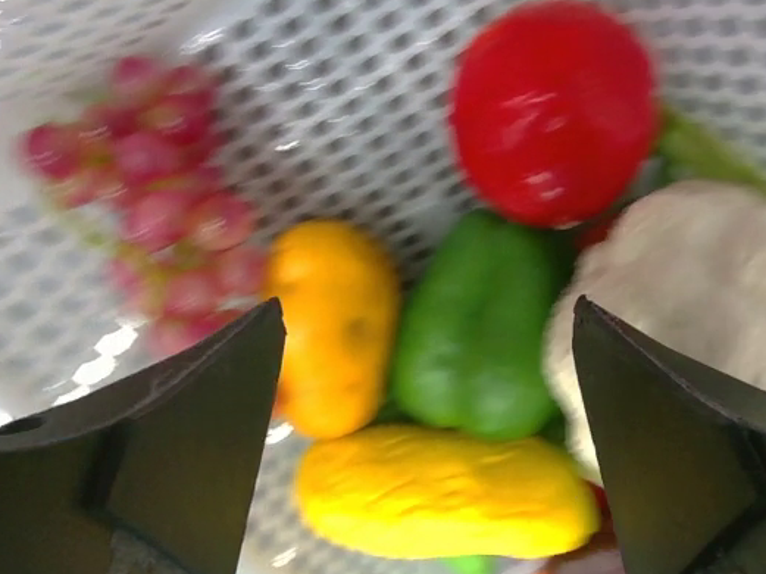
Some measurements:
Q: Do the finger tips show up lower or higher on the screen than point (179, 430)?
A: The finger tips are higher in the image.
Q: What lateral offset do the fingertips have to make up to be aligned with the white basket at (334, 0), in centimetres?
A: 4 centimetres to the left, more or less.
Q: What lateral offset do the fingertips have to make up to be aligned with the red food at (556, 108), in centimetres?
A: 4 centimetres to the right, more or less.
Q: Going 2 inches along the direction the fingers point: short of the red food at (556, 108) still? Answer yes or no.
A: Yes.
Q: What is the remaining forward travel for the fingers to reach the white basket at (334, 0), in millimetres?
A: I'd say 130 millimetres.
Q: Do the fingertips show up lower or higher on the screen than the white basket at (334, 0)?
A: The fingertips are lower in the image.
